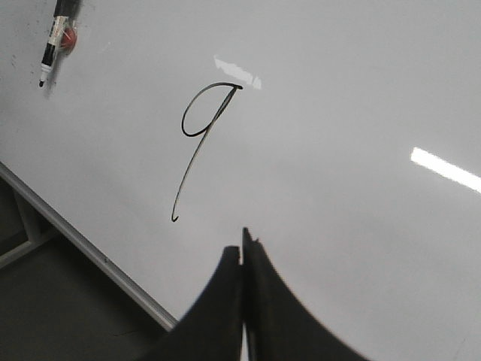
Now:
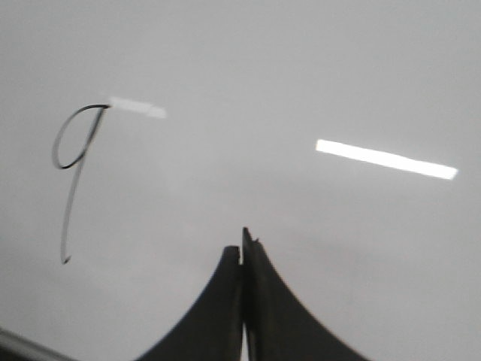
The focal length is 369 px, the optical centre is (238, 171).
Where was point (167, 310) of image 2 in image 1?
hidden
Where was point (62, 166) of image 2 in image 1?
[187, 134]
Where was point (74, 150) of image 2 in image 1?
[201, 121]
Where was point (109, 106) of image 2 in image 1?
[241, 88]
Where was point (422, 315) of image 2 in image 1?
out of view
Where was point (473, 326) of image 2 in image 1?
out of view
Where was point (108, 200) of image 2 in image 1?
[223, 175]
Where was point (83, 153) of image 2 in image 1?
[209, 125]
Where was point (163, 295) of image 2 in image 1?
hidden
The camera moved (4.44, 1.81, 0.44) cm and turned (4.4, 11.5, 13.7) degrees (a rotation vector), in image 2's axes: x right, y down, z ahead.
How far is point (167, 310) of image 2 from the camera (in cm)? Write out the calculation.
Same point in image 1: hidden, so can't triangulate
Depth ~ 36.9 cm
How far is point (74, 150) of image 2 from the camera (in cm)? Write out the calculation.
Same point in image 1: (201, 121)
Lens distortion: small
Corrected for the turn = (201, 121) rotated by (-4.4, -11.5, -13.7) degrees = (117, 167)
Disparity in x = 117 - 74 = 43 px
Pixels from centre = 117 - 238 = -121 px
Depth = (focal length * move right - pixels from centre * move ahead) / disparity = (369 * 4.44 - (-121) * 0.44) / 43 = (1638.36 - (-53.24)) / 43 = 1691.6 / 43 = 39.3 cm
